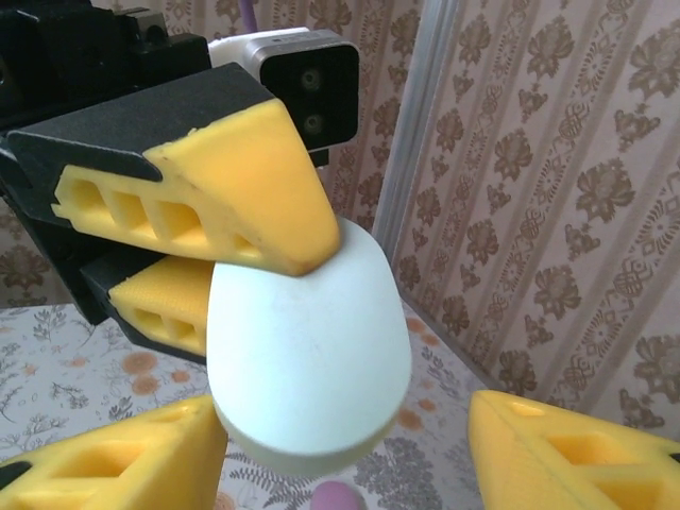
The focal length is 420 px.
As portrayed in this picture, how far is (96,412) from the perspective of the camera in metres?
0.43

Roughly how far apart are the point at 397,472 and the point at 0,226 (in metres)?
0.61

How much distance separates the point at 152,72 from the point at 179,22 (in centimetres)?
52.6

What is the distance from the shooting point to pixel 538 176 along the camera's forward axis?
0.55m

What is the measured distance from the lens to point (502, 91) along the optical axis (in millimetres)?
592

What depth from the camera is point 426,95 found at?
71.8 cm

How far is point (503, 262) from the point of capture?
0.60 meters

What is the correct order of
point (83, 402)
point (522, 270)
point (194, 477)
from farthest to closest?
point (522, 270) > point (83, 402) > point (194, 477)

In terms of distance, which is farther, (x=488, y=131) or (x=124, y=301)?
(x=488, y=131)

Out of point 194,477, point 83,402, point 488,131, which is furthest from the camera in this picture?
point 488,131

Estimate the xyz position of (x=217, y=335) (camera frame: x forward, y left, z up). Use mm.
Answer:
(78, 24, -15)

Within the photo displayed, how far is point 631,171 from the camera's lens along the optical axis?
44.1cm

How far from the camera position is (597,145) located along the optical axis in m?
0.47

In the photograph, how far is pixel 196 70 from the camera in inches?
4.97

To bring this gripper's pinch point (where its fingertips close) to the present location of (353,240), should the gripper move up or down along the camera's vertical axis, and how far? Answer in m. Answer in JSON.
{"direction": "up", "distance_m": 0.039}

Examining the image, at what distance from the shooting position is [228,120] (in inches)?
3.40

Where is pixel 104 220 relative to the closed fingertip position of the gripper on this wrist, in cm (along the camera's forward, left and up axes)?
(0.1, 5.6, 4.3)

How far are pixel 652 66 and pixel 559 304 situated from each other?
279 millimetres

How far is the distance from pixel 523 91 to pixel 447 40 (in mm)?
194

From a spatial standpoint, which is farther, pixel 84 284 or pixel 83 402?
pixel 83 402

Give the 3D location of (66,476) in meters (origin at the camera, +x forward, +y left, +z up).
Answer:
(0.060, 0.041, -0.033)

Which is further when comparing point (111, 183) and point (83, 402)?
point (83, 402)

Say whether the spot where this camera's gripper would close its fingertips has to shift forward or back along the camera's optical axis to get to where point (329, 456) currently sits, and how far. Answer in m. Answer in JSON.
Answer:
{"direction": "back", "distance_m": 0.025}

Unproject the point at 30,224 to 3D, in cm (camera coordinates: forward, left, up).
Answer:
(11.3, 8.6, 0.8)

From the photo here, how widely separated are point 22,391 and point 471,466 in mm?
492

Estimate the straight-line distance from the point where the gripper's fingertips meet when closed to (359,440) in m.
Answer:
0.02

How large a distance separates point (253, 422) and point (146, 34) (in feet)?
0.37
